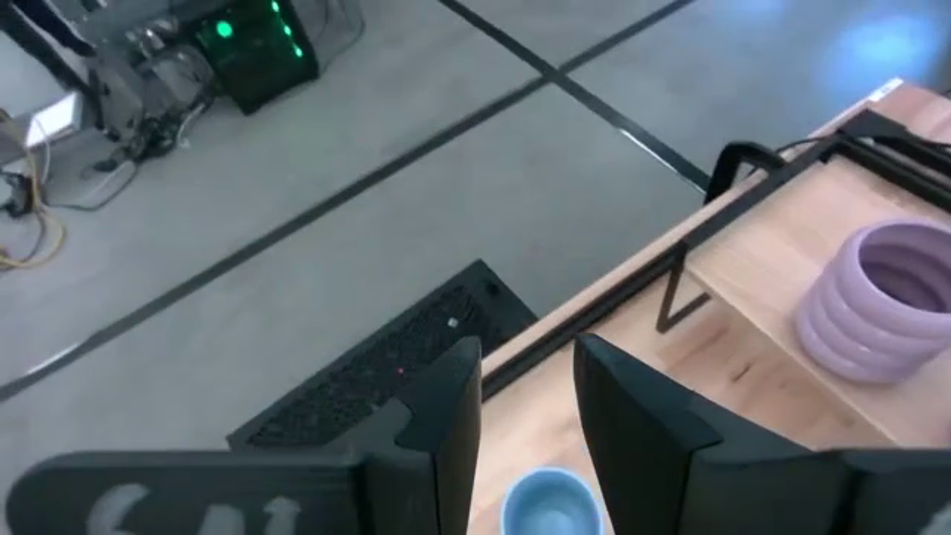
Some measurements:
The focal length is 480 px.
A vertical line sweeps across the photo from right to left. Which does it reach last, the glossy purple mug seen at (872, 312) or the dull grey-blue mug seen at (550, 506)? Format: JSON
=> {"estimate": "the dull grey-blue mug"}
Viewing the camera frame correctly, on which side of the gripper is the glossy purple mug seen at (872, 312), left or right? Format: JSON
=> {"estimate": "right"}
If the camera were focused on the glossy purple mug seen at (872, 312), would switching to the dull grey-blue mug seen at (550, 506) mean focusing nearer? Format: JSON
=> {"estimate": "no"}
